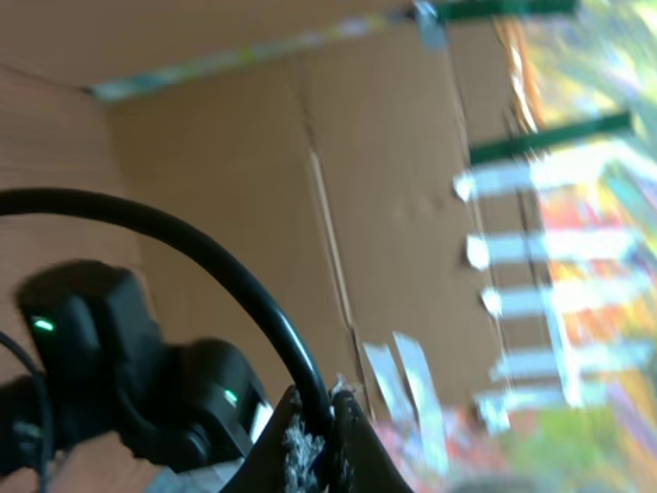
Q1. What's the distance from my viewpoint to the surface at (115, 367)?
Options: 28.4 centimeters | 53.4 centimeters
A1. 28.4 centimeters

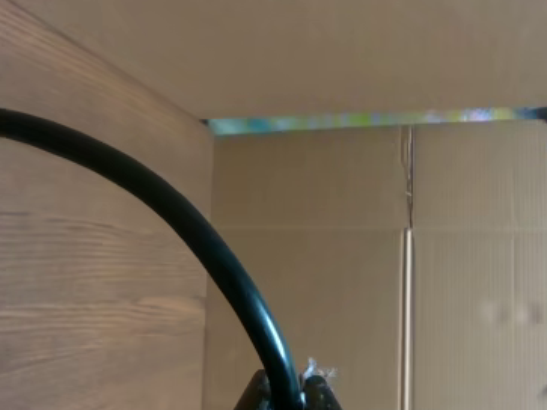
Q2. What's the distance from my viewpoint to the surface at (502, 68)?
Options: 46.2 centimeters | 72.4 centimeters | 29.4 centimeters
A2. 72.4 centimeters

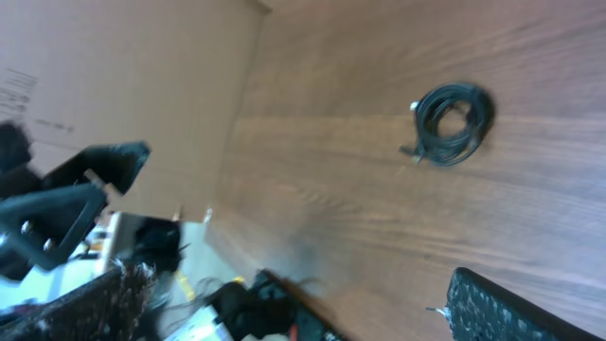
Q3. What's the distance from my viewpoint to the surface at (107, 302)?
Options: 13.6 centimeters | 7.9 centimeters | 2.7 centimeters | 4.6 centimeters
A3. 7.9 centimeters

